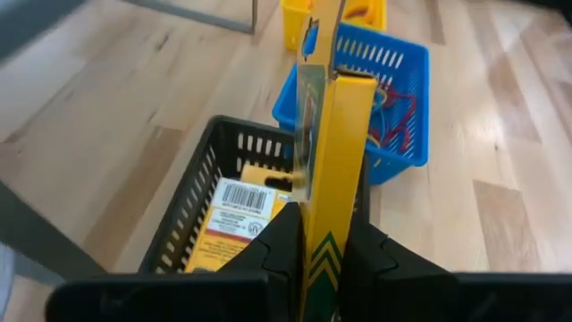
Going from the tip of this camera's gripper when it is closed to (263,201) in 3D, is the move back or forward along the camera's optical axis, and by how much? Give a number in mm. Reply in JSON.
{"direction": "forward", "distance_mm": 92}

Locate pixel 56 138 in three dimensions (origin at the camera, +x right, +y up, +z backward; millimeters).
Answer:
(-191, 21, -237)

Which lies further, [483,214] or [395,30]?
[395,30]

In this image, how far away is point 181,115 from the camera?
0.268m

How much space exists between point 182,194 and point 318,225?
0.381ft

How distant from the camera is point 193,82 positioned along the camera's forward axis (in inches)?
11.63

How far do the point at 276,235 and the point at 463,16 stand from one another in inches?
21.59

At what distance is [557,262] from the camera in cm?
23.1

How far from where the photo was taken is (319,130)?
67 mm

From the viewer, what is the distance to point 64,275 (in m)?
0.142

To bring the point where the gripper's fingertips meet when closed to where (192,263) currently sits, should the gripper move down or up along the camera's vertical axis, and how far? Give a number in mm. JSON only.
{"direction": "down", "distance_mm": 40}

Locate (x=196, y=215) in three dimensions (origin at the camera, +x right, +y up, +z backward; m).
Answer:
(-0.058, -0.032, -0.183)

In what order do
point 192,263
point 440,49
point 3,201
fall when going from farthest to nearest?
point 440,49 → point 192,263 → point 3,201

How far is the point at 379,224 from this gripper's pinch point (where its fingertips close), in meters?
0.139

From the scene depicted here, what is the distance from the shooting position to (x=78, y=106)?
0.258m

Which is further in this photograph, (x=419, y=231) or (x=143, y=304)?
(x=419, y=231)

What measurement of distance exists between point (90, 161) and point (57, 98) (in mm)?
84

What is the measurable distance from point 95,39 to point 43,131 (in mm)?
132

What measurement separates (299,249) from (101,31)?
1.215ft

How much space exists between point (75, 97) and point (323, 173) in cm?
29.1

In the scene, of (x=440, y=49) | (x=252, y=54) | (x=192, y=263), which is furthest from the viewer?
(x=440, y=49)

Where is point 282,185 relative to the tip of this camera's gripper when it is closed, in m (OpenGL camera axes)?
(-0.014, 0.003, -0.108)

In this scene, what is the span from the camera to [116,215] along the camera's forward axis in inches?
8.14

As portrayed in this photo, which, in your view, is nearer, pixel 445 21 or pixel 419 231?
pixel 419 231

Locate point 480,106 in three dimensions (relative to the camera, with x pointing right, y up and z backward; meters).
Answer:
(0.225, 0.067, -0.335)

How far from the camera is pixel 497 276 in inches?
1.40

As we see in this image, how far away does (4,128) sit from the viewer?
0.773ft
